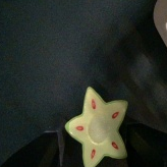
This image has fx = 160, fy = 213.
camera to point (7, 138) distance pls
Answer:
It's 13.8 centimeters away.
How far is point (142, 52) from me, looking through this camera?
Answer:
Roughly 13.6 centimeters from the viewpoint.
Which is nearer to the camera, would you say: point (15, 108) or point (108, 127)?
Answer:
Point (108, 127), it seems.
